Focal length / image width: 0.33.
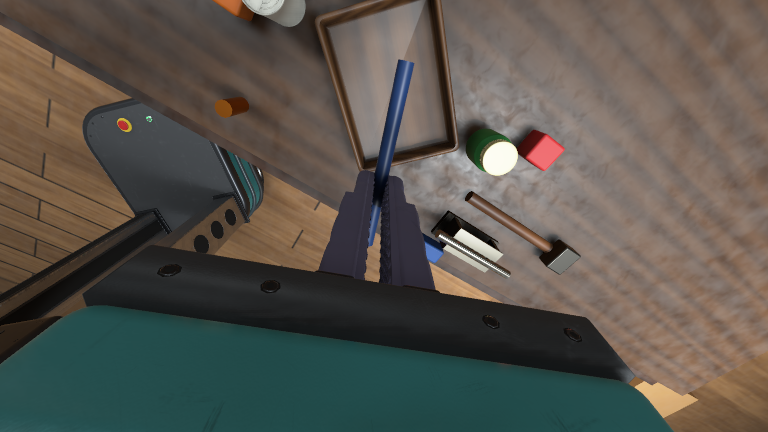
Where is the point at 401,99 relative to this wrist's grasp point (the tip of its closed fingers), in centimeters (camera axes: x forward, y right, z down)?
(-3.6, 1.5, -5.1)

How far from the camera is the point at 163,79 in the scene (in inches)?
18.73

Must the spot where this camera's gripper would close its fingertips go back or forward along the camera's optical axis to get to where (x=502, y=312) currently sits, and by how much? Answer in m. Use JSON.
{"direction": "back", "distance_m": 0.127}

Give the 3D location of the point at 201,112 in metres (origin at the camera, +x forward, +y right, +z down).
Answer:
(0.500, -0.326, -0.185)

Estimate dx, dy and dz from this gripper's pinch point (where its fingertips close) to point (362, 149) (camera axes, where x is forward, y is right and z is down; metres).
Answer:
(0.315, -0.036, -0.104)

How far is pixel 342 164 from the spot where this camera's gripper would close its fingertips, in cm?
35.4

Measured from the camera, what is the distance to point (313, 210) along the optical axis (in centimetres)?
145.6

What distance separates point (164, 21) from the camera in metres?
0.439

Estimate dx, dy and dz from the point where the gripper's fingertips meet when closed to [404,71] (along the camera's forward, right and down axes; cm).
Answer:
(-4.3, 1.6, -6.4)

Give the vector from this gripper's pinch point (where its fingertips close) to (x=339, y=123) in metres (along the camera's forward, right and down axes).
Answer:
(0.302, -0.077, -0.148)

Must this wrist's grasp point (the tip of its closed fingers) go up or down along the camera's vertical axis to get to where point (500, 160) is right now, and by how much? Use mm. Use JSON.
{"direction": "up", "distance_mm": 69}

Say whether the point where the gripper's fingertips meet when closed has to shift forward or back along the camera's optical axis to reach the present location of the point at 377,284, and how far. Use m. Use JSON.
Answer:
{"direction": "back", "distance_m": 0.128}

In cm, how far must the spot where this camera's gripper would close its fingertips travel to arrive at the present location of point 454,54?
37.2

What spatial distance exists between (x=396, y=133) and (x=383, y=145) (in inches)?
0.45

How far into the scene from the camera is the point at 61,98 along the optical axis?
1.209 meters

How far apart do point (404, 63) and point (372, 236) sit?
119mm

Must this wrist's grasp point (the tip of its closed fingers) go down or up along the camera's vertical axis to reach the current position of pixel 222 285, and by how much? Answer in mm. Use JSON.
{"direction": "down", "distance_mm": 37}

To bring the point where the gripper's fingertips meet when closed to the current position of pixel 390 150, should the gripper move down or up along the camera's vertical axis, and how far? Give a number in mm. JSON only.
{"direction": "up", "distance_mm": 23}

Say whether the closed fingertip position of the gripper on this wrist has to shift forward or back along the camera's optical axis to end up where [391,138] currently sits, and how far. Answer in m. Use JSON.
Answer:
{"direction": "back", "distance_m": 0.026}
